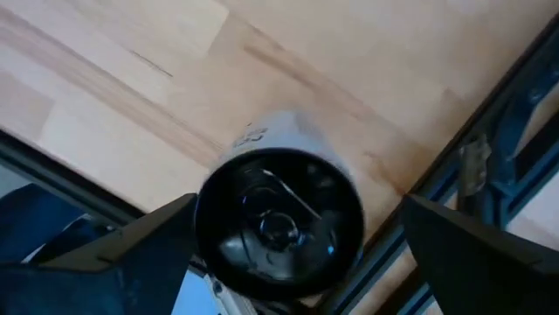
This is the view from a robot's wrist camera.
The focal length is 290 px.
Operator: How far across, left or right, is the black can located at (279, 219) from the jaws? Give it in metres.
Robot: Approximately 0.011 metres left.
